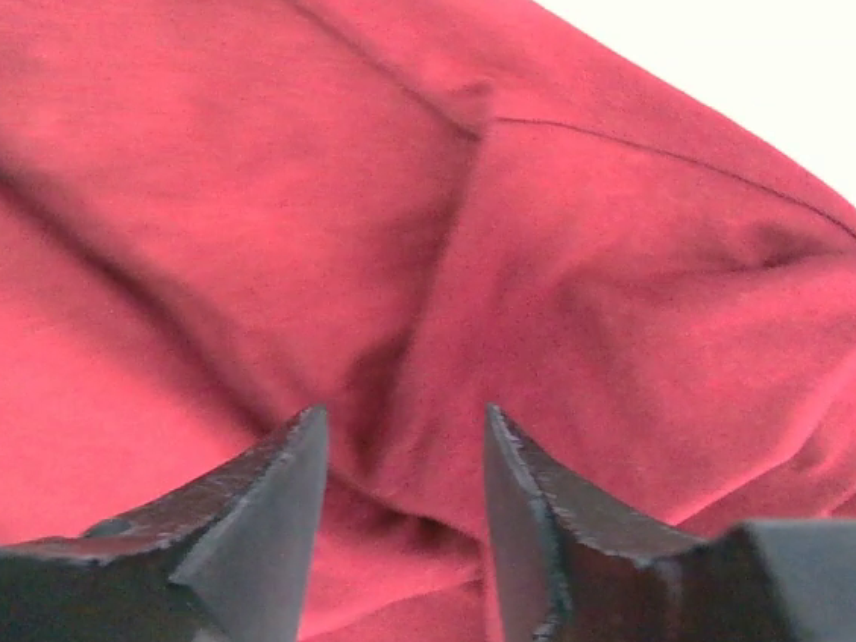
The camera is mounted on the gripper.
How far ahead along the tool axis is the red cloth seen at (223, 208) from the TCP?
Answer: 2 inches
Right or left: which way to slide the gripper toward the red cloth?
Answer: Left
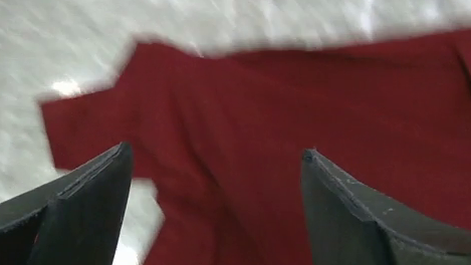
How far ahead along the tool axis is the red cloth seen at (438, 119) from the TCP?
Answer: 5 inches
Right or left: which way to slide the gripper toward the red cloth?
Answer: Right
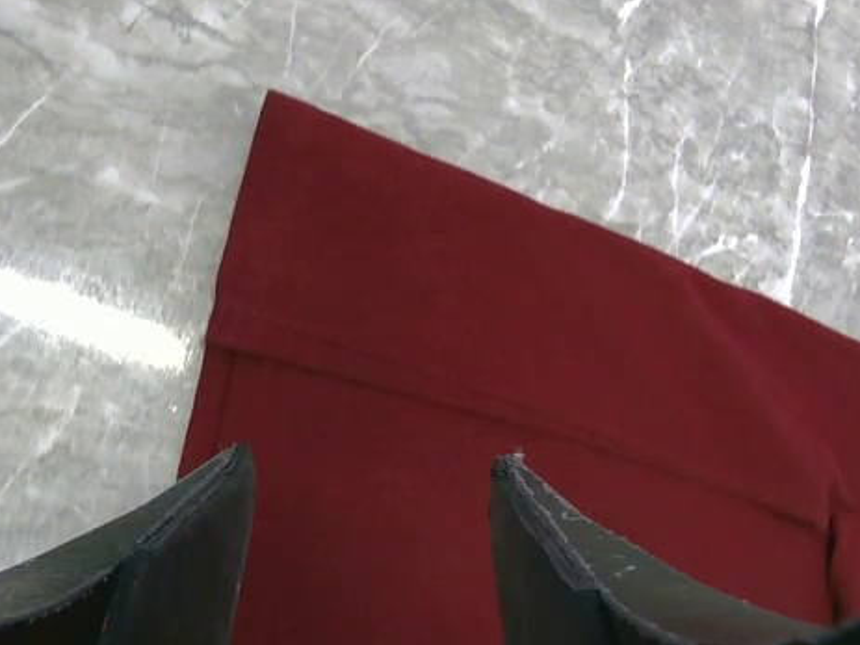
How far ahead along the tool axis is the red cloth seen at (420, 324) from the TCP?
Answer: 5 inches
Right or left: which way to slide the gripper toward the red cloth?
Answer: Right
